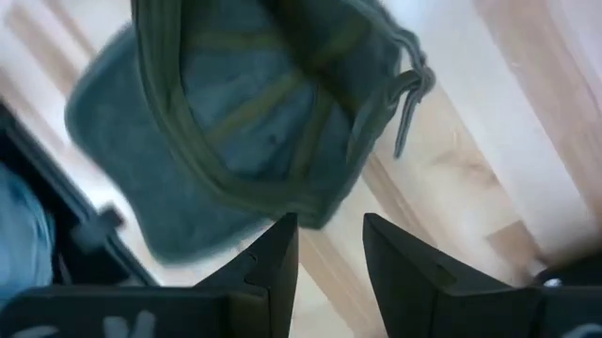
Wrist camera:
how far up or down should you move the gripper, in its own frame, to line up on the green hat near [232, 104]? Estimate: 20 mm up.
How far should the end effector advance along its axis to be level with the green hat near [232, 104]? I'd say 145 mm.
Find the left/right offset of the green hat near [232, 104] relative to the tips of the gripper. About 65 mm to the left, I think.
